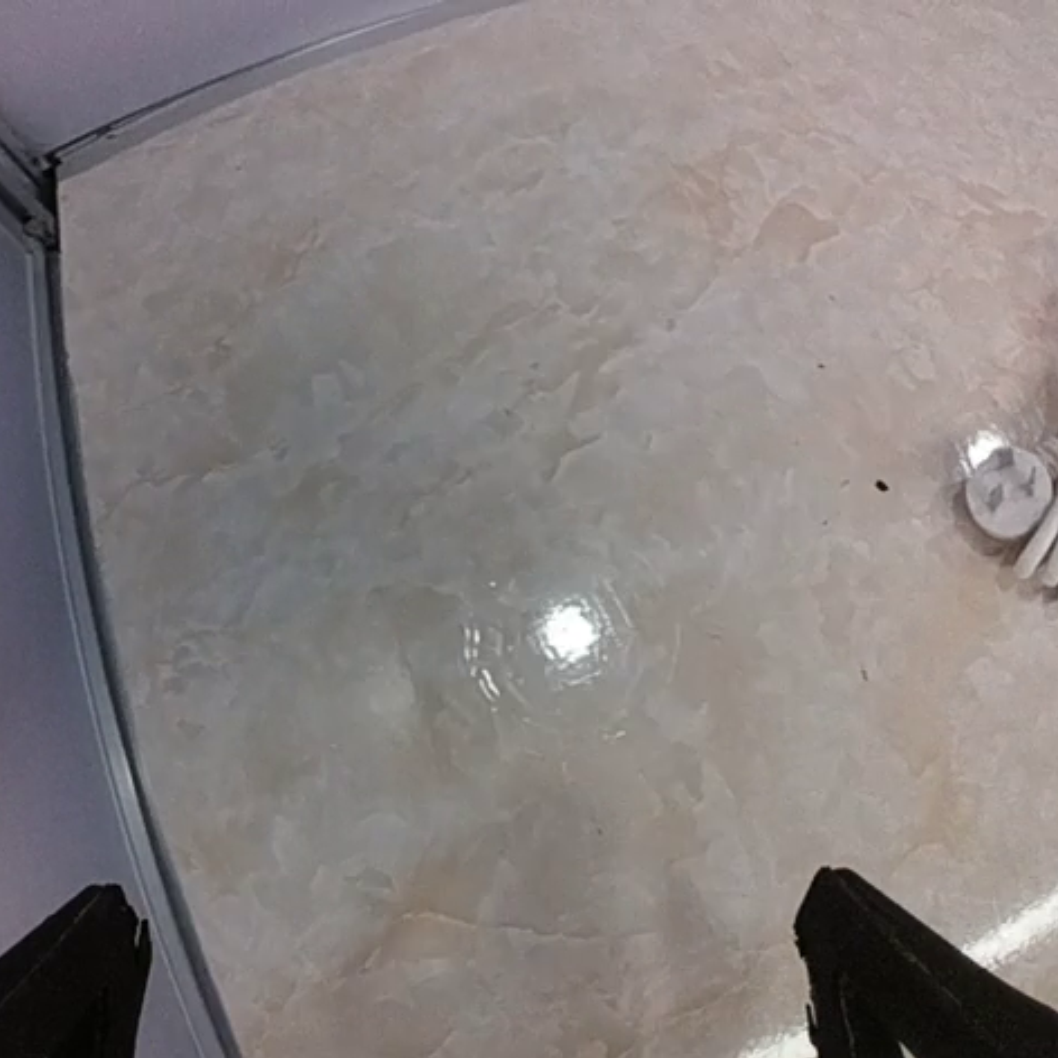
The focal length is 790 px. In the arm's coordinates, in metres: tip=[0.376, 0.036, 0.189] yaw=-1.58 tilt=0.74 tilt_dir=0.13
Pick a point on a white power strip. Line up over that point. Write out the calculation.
White power strip: at (1016, 503)
Going straight down, the gripper lands at: (529, 819)
Error right in the picture ≈ 0.190 m
Error up in the picture ≈ 0.097 m
Picture right, in the arm's axes = (cos(yaw), sin(yaw)) = (cos(-1.58), sin(-1.58)) = (-0.009, -1.000)
Picture up, in the arm's axes = (-sin(yaw), cos(yaw)) = (1.000, -0.009)
Move = error right · picture right + error up · picture up = 0.190 · (-0.009, -1.000) + 0.097 · (1.000, -0.009) = (0.095, -0.191) m
Goal = tip + move = (0.376, 0.036) + (0.095, -0.191) = (0.471, -0.155) m
Length of the move = √(0.095² + (-0.191)²) = 0.213 m
Lined up before the move (within 0.02 m)? 0.213 ≥ 0.02, so no
